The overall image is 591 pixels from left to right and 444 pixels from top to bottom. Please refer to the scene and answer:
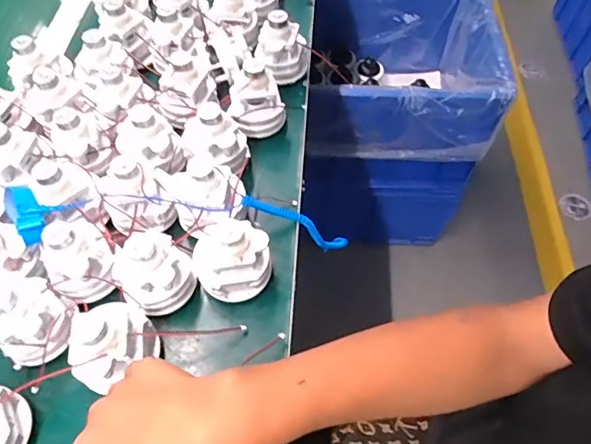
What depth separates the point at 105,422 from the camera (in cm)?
29.1

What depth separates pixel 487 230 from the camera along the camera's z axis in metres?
1.423

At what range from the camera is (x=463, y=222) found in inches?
55.64

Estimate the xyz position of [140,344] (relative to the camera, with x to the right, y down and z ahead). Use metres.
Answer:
(-0.130, 0.102, 0.389)

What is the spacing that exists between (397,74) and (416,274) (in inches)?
24.01

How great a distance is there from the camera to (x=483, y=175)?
139.6 centimetres

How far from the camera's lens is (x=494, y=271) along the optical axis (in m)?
1.456

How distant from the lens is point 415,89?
86.5 centimetres

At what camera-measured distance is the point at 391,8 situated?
1.184 meters

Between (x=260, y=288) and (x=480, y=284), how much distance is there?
121.5cm

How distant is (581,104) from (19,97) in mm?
1754

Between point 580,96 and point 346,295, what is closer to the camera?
point 346,295

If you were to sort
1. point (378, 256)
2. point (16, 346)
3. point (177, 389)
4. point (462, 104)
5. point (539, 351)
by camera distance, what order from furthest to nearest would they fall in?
point (378, 256) → point (462, 104) → point (16, 346) → point (539, 351) → point (177, 389)

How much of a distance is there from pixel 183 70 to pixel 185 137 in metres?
0.077

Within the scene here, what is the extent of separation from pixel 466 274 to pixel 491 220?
186 mm

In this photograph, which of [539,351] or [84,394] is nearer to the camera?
[539,351]

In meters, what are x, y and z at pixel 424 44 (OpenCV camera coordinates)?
(0.345, -0.472, 1.244)

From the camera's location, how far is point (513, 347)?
0.330 meters

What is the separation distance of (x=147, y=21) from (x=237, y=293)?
0.387 meters

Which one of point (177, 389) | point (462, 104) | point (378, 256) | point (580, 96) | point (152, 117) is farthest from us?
point (580, 96)

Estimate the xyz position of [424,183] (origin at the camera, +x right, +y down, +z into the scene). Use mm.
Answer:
(309, -93, 1120)

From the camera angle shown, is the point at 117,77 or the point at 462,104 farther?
the point at 462,104

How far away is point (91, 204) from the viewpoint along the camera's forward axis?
1.512ft
